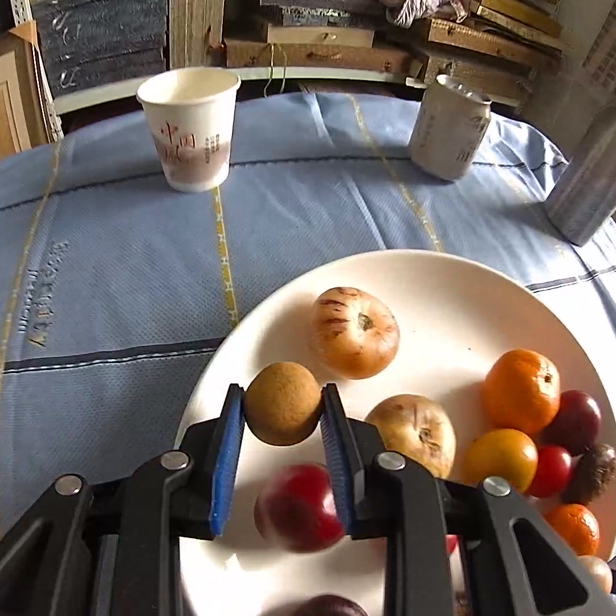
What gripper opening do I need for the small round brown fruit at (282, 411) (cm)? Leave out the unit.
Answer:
2.5
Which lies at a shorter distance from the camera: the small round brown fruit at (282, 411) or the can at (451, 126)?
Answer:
small round brown fruit
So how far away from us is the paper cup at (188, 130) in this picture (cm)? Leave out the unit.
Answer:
20.6
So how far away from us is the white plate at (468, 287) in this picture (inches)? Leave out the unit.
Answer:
7.5
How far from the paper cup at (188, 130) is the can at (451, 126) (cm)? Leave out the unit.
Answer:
21.2
